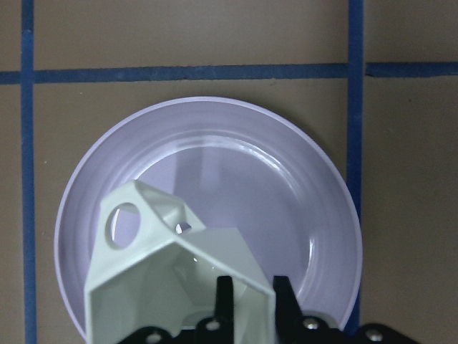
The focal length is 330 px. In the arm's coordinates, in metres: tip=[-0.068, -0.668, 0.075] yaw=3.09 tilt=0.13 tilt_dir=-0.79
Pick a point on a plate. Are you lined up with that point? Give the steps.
Plate: at (245, 168)
Going straight down, the gripper lands at: (256, 292)
Offset right in the image ≈ -0.008 m
Offset up in the image ≈ 0.060 m
Image right, in the arm's axes = (cos(yaw), sin(yaw)) = (cos(3.09), sin(3.09)) = (-0.999, 0.052)
Image up, in the arm's axes = (-sin(yaw), cos(yaw)) = (-0.052, -0.999)
Move = offset right * image right + offset up * image up = -0.008 * (-0.999, 0.052) + 0.060 * (-0.052, -0.999) = (0.005, -0.060) m
Goal = tip + move = (-0.068, -0.668) + (0.005, -0.060) = (-0.063, -0.728) m
Distance to move = sqrt(0.005^2 + (-0.060)^2) = 0.060 m
Lined up (within 0.02 m)? 0.060 >= 0.02, so no
